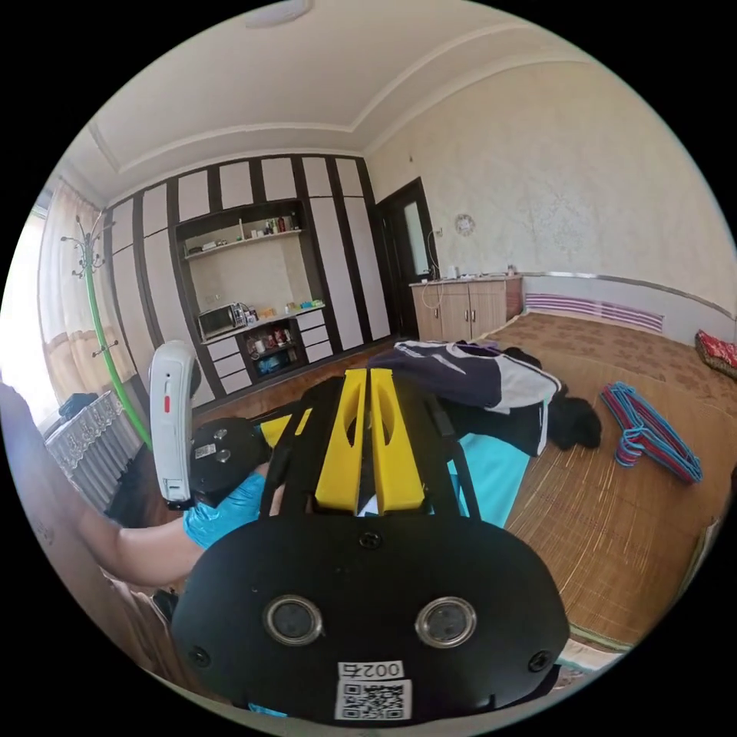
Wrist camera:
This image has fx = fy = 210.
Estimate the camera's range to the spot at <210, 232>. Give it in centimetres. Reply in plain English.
The estimated depth of the spot at <210, 232> from the camera is 254.8 cm.

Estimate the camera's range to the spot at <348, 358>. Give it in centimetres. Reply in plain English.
The estimated depth of the spot at <348, 358> from the camera is 371.9 cm.

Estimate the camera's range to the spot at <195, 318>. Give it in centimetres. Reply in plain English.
The estimated depth of the spot at <195, 318> from the camera is 263.9 cm.

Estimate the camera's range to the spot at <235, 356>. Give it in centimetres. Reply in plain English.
The estimated depth of the spot at <235, 356> from the camera is 293.8 cm.

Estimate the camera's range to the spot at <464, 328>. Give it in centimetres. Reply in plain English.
The estimated depth of the spot at <464, 328> from the camera is 240.1 cm.

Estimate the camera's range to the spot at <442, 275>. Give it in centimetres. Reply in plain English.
The estimated depth of the spot at <442, 275> from the camera is 293.0 cm.

